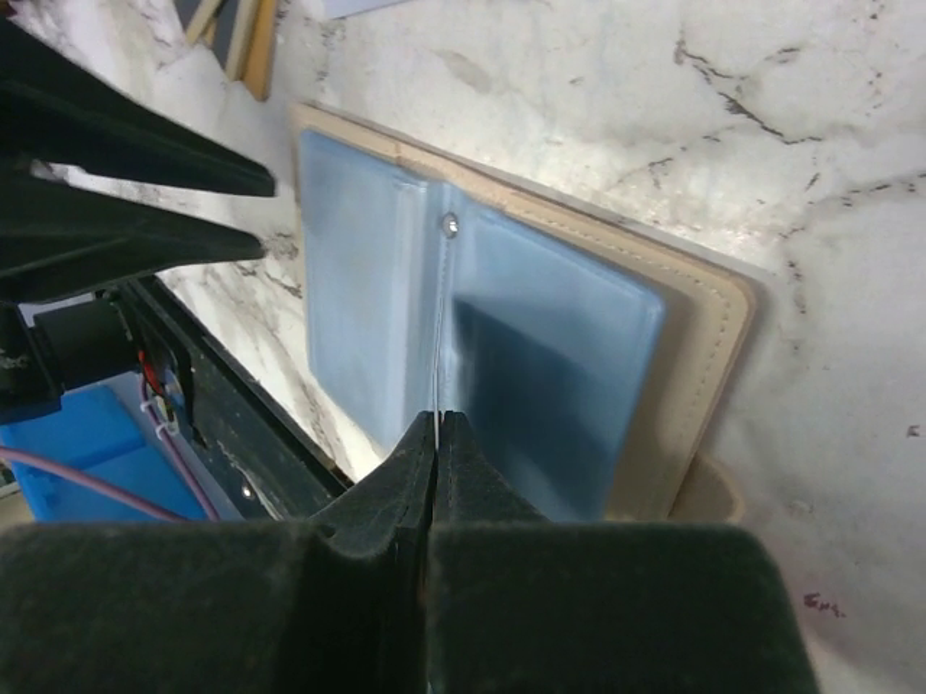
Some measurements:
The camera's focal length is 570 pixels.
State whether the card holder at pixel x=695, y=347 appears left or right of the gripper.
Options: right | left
right
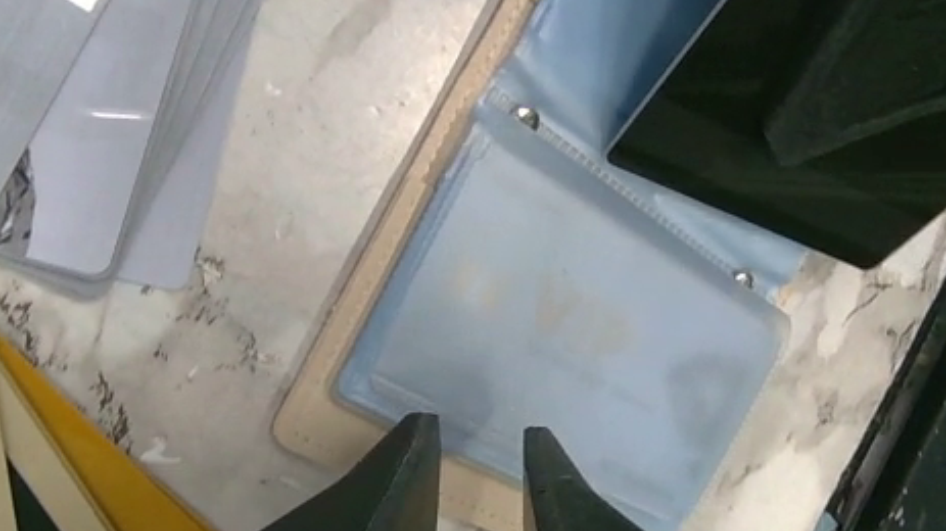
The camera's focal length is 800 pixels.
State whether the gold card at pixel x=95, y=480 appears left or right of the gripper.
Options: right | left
left
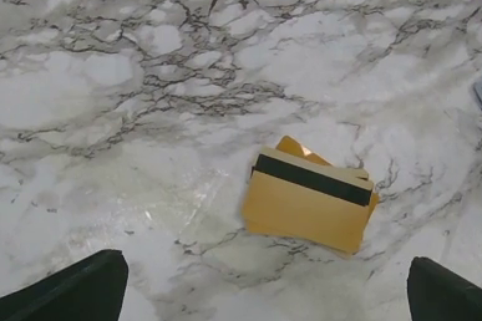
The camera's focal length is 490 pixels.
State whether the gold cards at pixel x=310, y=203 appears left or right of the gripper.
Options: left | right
right
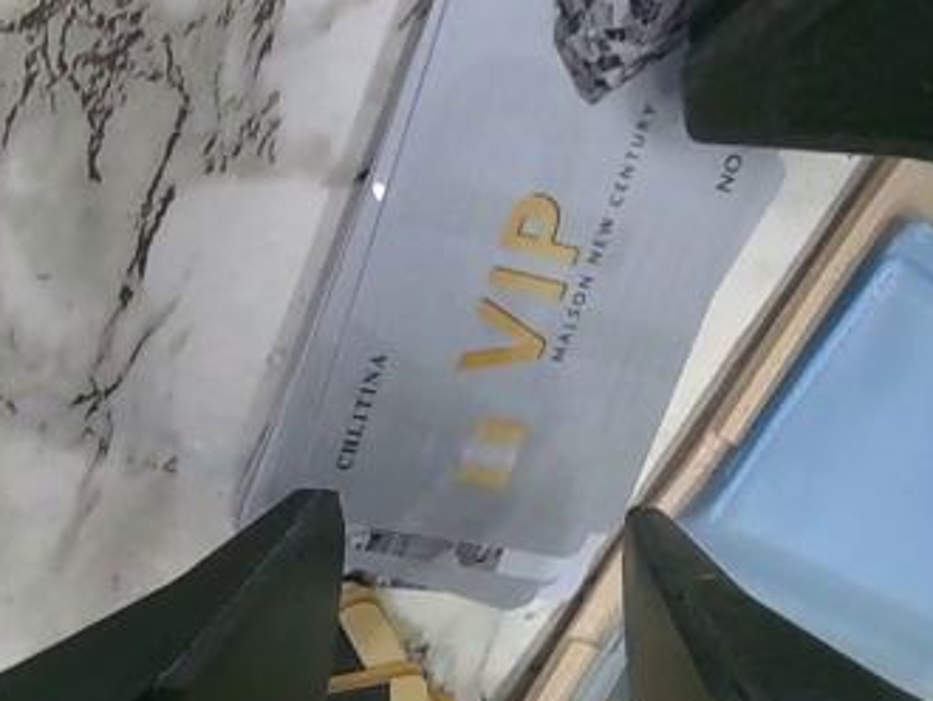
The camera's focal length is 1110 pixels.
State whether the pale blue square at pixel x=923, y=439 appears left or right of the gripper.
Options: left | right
right
